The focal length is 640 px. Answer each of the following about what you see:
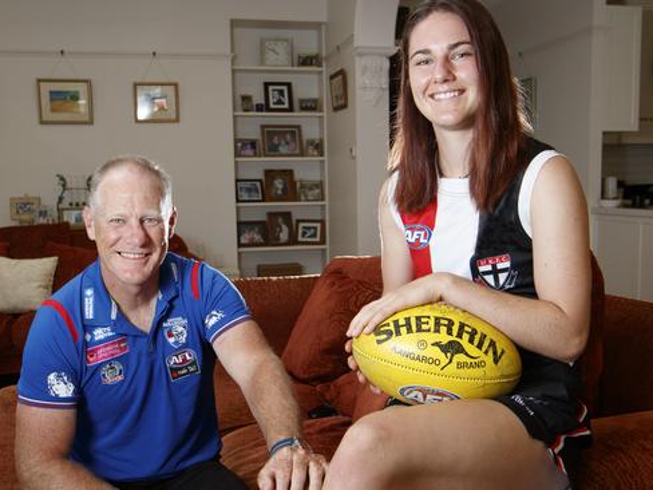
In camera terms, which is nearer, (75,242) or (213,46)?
(75,242)

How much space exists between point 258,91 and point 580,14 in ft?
9.19

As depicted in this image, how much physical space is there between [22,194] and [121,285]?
4.69 metres

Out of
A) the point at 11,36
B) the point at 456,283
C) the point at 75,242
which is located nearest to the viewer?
the point at 456,283

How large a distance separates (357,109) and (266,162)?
1.43 metres

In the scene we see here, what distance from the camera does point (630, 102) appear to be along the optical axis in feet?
15.7

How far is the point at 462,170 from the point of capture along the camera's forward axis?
126 centimetres

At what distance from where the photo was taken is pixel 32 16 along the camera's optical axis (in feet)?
17.6

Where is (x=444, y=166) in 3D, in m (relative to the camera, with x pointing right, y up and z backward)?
(0.24, 0.16, -1.30)

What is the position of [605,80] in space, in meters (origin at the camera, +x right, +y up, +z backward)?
(2.04, 1.20, -4.73)

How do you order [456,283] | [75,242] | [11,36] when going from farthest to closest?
[11,36] > [75,242] > [456,283]

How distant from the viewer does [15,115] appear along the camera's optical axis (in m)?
5.43

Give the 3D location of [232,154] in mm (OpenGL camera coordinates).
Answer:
(-853, 817, -5795)

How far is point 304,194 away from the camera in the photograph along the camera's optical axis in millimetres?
6064

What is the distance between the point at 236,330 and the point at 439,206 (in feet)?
1.73

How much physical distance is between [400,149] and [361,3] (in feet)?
11.9

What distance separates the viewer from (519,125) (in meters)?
1.20

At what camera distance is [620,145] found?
5.78 m

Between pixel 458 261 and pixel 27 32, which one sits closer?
pixel 458 261

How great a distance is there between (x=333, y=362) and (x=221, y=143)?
12.8 ft

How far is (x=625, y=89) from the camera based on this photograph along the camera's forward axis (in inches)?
187

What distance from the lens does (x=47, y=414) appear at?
124 centimetres
